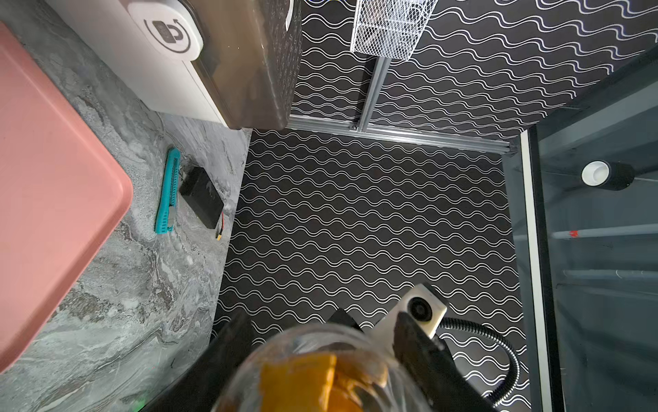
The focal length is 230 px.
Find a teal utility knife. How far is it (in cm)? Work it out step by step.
Position in the image: (165, 219)
Endpoints: (163, 233), (175, 148)
Size in the image = √((175 − 163)² + (233 − 148)²) = 86 px
Physical size ≈ 14.3 cm
Distance = focal length × physical size / size in the image = 230 × 14.3 / 86 = 38.2 cm
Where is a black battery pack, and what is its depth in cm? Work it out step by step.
Position in the image: (199, 193)
Endpoints: (191, 208), (216, 189)
Size in the image = √((216 − 191)² + (208 − 189)²) = 31 px
Physical size ≈ 6.9 cm
Distance = focal length × physical size / size in the image = 230 × 6.9 / 31 = 51.2 cm
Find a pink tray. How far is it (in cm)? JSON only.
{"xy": [65, 183], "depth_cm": 25.0}
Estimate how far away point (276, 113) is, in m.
0.31
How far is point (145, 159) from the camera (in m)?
0.36
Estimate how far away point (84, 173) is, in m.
0.27
